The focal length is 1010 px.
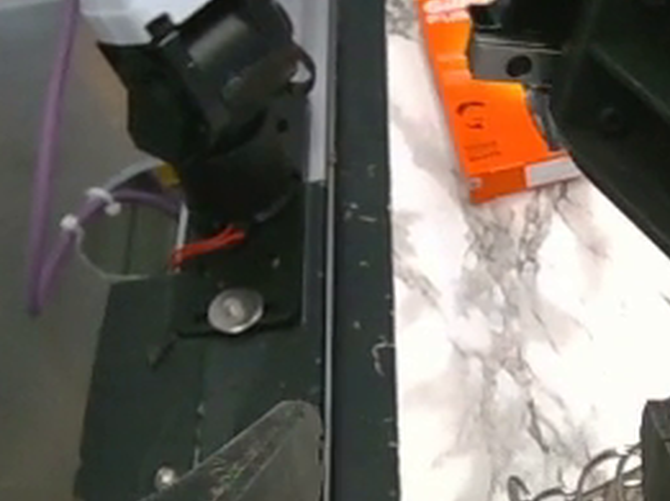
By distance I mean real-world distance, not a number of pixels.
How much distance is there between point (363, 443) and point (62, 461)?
153 mm

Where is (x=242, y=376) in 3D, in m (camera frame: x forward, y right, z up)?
(0.542, -0.047, -0.066)

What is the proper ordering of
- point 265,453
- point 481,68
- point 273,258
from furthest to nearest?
point 273,258 → point 481,68 → point 265,453

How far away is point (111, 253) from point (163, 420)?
13.3 cm

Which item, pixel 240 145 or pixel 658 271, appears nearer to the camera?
pixel 658 271

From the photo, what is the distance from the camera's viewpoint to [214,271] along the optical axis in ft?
1.936

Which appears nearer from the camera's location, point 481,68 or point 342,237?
point 481,68

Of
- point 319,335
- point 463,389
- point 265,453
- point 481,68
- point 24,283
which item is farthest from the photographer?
point 24,283

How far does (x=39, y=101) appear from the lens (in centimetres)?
74.5

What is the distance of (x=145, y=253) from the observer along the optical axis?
24.46 inches

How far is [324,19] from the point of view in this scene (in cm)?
73.7

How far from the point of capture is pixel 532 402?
488mm

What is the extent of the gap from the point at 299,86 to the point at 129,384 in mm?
214

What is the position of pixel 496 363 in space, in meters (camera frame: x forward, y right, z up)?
(0.508, 0.082, -0.058)

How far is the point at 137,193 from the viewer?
0.654 m

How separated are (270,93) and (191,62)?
0.052 meters

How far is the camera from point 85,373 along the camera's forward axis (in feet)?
1.868

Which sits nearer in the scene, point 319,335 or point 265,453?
point 265,453

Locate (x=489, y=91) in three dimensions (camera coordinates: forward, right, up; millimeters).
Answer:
(612, 94, 97)

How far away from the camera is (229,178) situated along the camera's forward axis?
1.894 feet

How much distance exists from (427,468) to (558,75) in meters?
0.300

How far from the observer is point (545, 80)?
22.1 centimetres

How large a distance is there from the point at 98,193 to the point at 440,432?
11.20 inches
